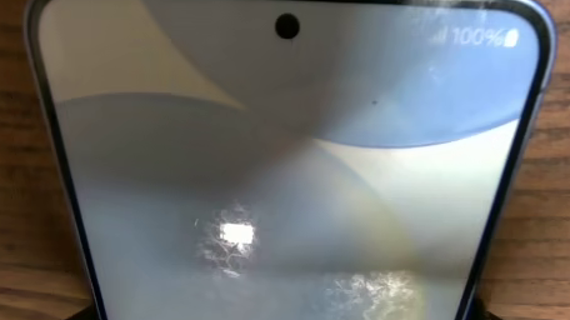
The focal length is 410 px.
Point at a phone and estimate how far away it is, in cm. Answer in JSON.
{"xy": [289, 120], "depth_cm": 6.1}
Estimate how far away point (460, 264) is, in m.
0.074
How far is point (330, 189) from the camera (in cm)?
6.7
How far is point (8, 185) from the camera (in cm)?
8.3
